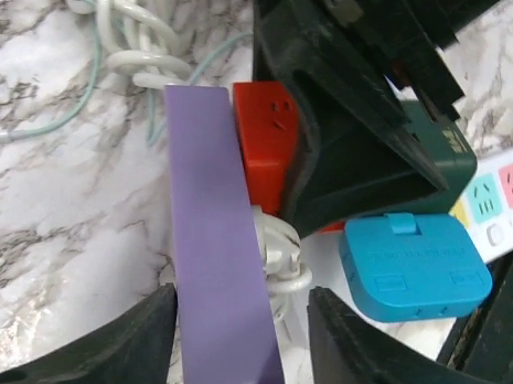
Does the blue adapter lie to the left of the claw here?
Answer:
no
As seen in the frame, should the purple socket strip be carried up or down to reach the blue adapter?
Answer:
up
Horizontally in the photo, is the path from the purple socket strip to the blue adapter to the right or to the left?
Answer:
right
